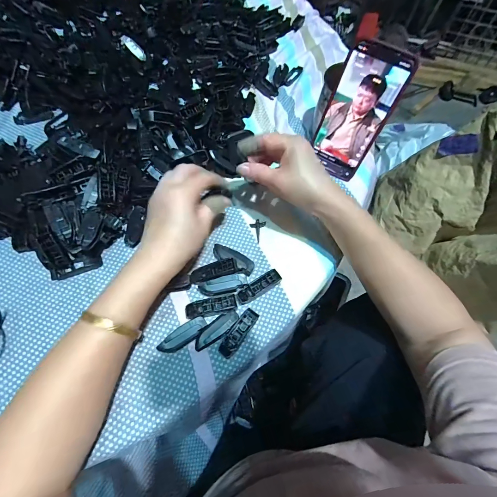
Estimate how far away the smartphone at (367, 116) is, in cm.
35.0
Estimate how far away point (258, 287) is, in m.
0.315
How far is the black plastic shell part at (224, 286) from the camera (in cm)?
31.6
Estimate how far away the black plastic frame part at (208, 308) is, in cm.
31.0
